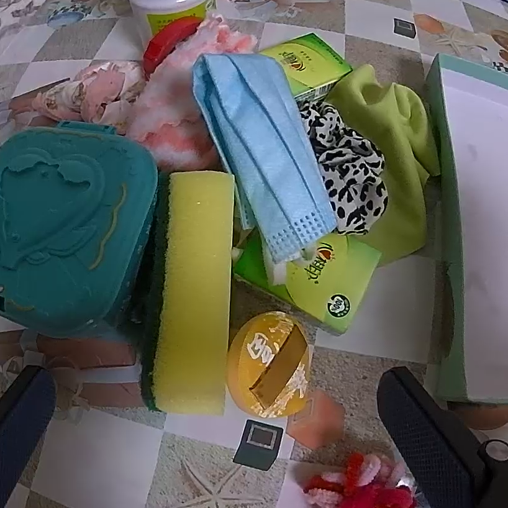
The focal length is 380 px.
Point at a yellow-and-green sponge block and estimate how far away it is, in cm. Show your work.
Pixel: (194, 294)
Opposite edges: (180, 413), (192, 172)
Size in pixels = √((192 − 180)² + (413 − 172)²) = 241 px
True size ≈ 9.0 cm
Depth = focal length × true size ÷ size in pixels = 380 × 9.0 ÷ 241 = 14.2 cm
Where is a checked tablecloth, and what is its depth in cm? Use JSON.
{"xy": [154, 505], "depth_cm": 17.0}
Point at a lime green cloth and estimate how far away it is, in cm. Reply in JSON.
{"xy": [396, 132], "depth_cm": 19.1}
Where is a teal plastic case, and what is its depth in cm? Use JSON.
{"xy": [54, 225], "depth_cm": 12.8}
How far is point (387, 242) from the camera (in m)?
0.200
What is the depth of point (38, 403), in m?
0.092
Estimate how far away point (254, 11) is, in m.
0.278
